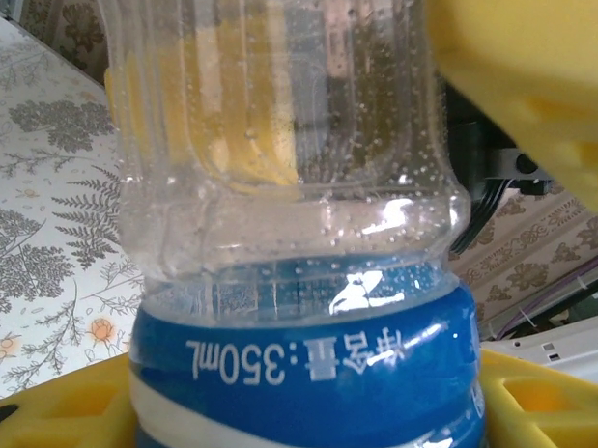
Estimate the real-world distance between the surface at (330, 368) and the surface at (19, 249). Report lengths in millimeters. ~383 millimeters
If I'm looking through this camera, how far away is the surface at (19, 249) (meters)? It's about 0.337 meters away.
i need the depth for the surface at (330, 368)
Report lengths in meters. Looks like 0.053 meters.
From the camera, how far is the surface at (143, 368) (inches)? Estimated at 2.5 inches.
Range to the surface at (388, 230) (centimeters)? Looks like 6.8 centimeters.
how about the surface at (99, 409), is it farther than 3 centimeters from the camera Yes
